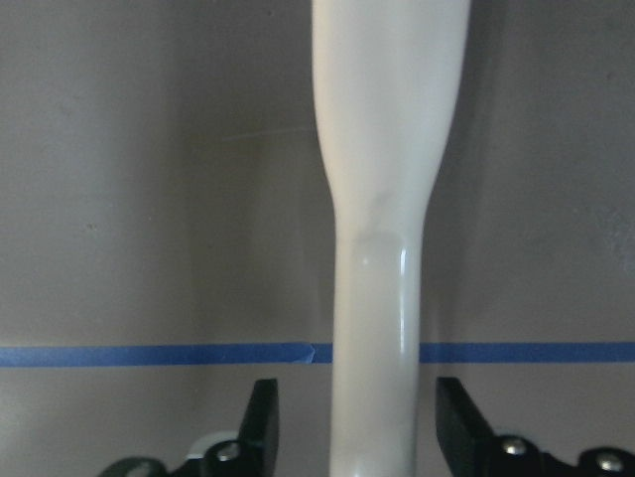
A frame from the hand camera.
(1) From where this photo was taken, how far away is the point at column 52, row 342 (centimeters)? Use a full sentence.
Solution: The camera is separated from the point at column 52, row 342 by 20.3 centimeters.
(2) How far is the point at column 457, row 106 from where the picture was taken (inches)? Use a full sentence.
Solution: From the lens, the point at column 457, row 106 is about 6.5 inches away.
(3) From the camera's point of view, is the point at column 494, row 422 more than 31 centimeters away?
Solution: no
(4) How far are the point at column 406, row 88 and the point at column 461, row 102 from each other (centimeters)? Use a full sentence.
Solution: In the real scene, the point at column 406, row 88 and the point at column 461, row 102 are separated by 6.1 centimeters, point to point.
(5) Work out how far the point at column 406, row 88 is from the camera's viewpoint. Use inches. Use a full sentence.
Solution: The point at column 406, row 88 appears at a camera distance of 4.4 inches.
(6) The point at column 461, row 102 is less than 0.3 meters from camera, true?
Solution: yes
